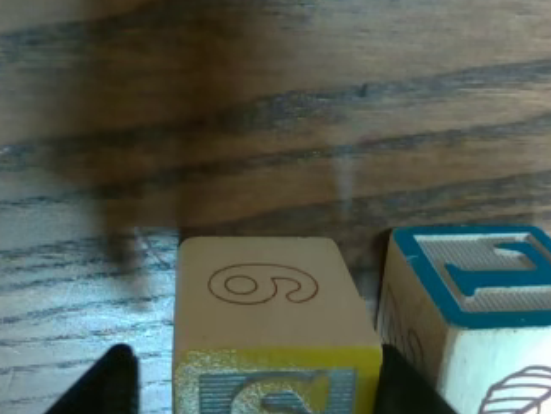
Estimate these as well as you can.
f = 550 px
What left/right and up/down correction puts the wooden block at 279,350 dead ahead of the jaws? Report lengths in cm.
0.6 centimeters right and 1.9 centimeters up to line up with the wooden block at 279,350.
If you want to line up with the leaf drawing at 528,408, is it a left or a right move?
Right, judging by the image.
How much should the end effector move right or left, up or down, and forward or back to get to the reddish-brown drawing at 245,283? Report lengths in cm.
You'd move 0.1 centimeters right, 1.9 centimeters up and 0.1 centimeters forward.
